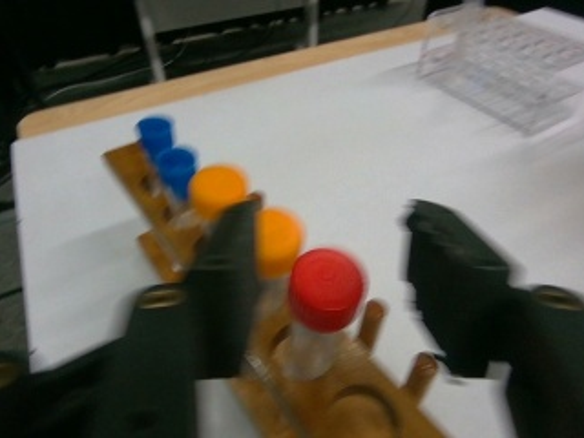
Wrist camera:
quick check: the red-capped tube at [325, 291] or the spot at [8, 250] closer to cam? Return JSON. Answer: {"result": "red-capped tube at [325, 291]"}
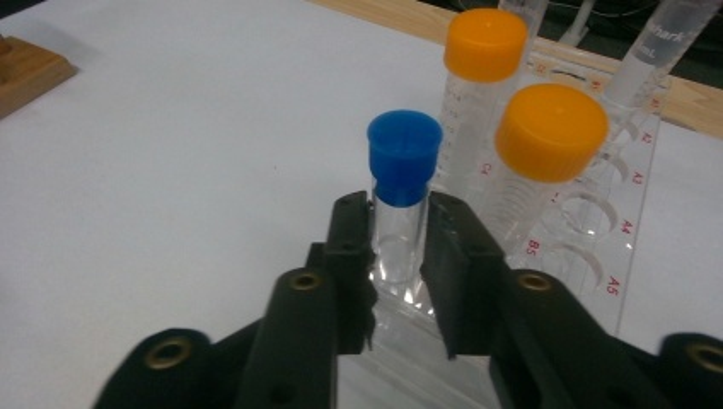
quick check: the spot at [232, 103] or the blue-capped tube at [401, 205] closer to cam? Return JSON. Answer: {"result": "blue-capped tube at [401, 205]"}
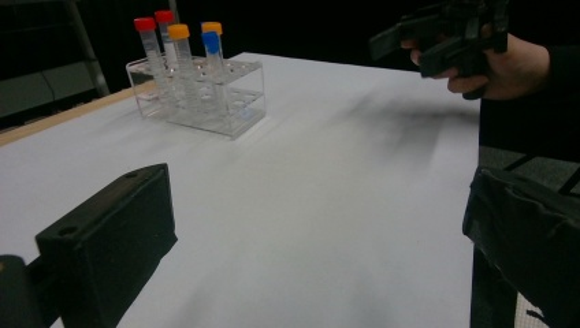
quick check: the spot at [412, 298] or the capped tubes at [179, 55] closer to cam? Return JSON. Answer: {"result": "spot at [412, 298]"}
